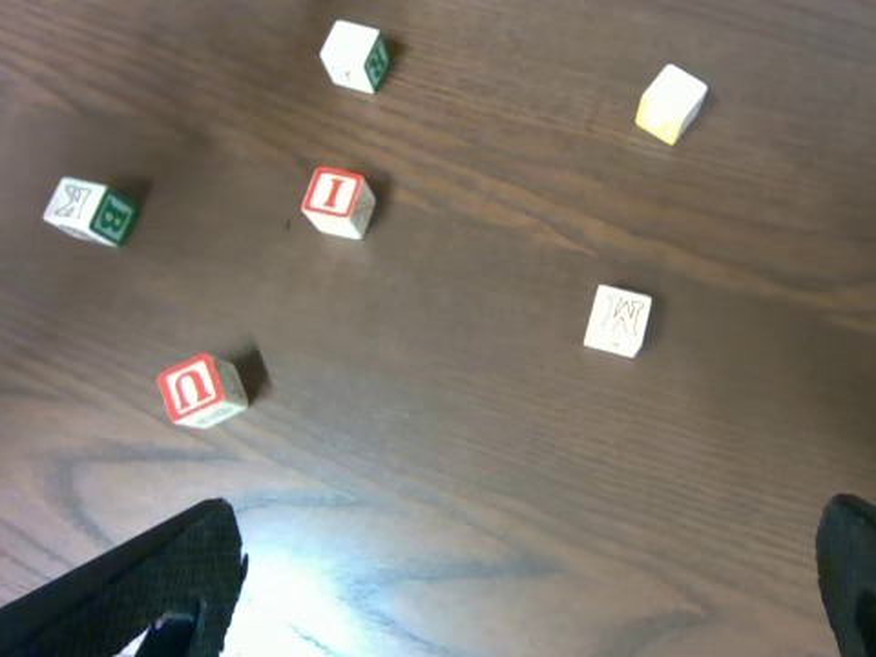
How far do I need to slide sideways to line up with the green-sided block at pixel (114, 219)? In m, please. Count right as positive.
-0.256

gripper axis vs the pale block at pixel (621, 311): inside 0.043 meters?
No

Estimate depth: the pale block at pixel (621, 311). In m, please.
0.325

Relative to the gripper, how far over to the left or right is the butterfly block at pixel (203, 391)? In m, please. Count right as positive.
-0.173

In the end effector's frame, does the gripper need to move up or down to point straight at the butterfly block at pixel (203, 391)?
down

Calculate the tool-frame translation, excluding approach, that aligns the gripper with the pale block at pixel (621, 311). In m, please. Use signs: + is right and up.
0.054, -0.057

